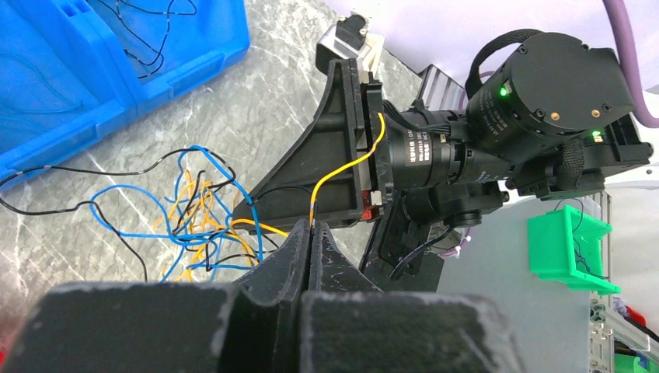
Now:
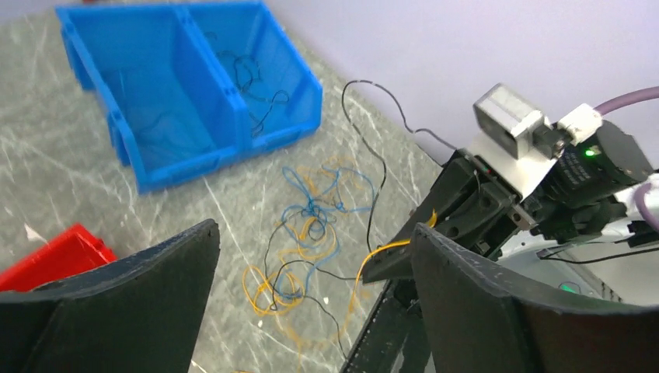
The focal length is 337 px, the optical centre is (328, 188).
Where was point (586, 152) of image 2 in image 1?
moved
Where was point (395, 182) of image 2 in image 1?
hidden
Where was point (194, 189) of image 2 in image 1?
[76, 173]
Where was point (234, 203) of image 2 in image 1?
[144, 182]
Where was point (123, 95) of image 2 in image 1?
out of view
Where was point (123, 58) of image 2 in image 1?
out of view
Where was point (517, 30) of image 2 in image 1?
out of view
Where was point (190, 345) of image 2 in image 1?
on the gripper
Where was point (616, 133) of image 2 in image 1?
moved
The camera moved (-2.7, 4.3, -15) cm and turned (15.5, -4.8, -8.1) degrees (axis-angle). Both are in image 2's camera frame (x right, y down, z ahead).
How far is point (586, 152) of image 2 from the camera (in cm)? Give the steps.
In image 1: it moved, so can't triangulate
Estimated depth: about 25.6 cm
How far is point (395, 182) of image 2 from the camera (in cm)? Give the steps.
In image 1: hidden, so can't triangulate
Estimated depth: about 68.9 cm
